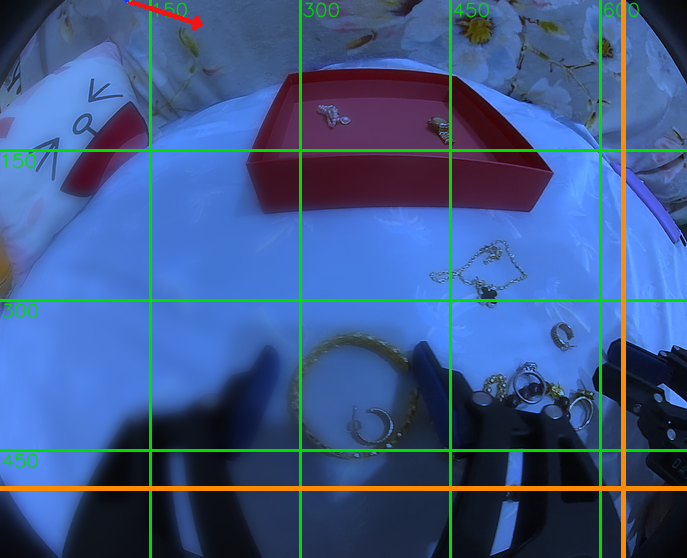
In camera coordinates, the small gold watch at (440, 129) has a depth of 24.9 centimetres.
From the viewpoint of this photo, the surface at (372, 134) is 25.6 centimetres away.
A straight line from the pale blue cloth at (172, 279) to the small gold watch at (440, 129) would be 29.9 centimetres long.
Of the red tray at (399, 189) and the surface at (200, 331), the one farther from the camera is the red tray at (399, 189).
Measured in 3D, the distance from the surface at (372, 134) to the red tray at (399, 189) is 12.2 centimetres.
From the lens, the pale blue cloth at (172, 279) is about 15.6 centimetres away.
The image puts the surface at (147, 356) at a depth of 12.0 centimetres.
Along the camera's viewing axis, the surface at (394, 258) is 16.3 centimetres out.
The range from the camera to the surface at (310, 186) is 17.4 centimetres.
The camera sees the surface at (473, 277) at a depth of 15.2 centimetres.
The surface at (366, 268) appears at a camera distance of 15.8 centimetres.
